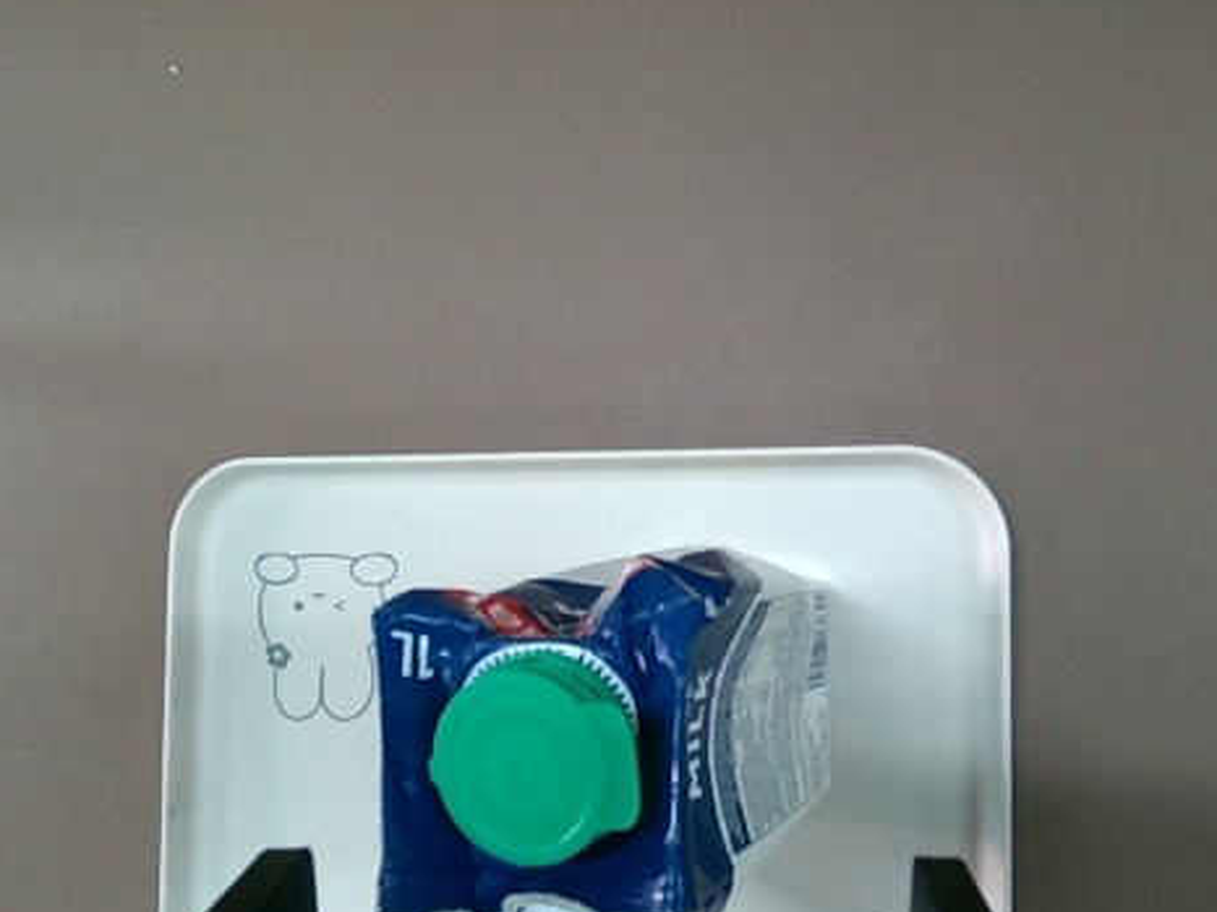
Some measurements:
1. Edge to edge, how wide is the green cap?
0.033 m
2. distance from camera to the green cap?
0.153 m
